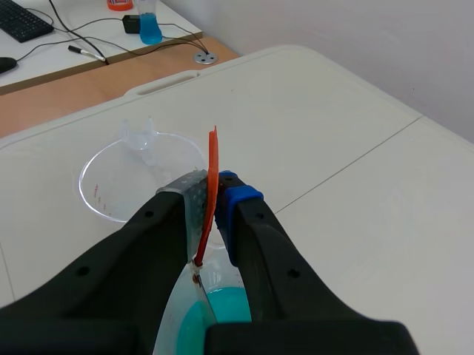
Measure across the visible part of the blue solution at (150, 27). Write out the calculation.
True size: about 6.0 cm
Endpoints: (140, 31), (158, 25)
Size in the image = sqrt((158 - 140)^2 + (31 - 25)^2) = 19 px
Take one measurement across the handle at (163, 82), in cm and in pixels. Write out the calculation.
True size: about 12.1 cm
Endpoints: (128, 95), (199, 71)
Size in the image = sqrt((199 - 128)^2 + (95 - 71)^2) = 75 px
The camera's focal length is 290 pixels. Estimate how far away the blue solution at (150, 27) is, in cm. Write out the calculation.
Depth = focal length * true size / size in the image = 290 * 6.0 / 19 = 91.6 cm
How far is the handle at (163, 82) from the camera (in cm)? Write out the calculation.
Depth = focal length * true size / size in the image = 290 * 12.1 / 75 = 46.8 cm
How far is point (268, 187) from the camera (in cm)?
33.1
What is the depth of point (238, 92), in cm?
43.6
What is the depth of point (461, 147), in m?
0.392
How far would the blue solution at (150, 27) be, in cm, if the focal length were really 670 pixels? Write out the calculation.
Depth = focal length * true size / size in the image = 670 * 6.0 / 19 = 211.6 cm
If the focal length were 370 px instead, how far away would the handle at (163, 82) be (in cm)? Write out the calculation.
Depth = focal length * true size / size in the image = 370 * 12.1 / 75 = 59.7 cm
